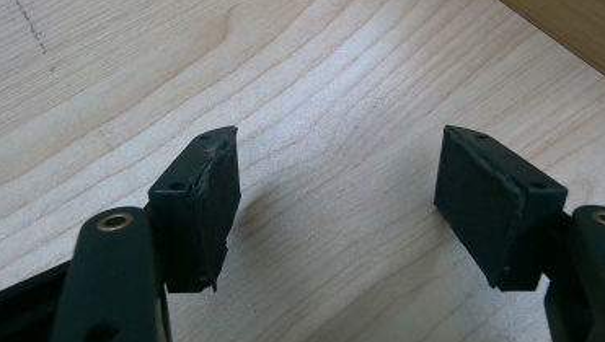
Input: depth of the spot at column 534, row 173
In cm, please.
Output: around 7.0 cm
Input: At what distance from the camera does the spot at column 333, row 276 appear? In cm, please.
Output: around 10.1 cm
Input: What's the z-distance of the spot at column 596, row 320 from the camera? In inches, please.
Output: around 2.0 in
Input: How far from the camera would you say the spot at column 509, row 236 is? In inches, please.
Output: around 2.7 in
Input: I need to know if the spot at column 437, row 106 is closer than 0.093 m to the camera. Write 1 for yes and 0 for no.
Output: 0
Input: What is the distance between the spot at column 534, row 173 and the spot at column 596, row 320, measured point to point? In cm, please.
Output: around 2.9 cm
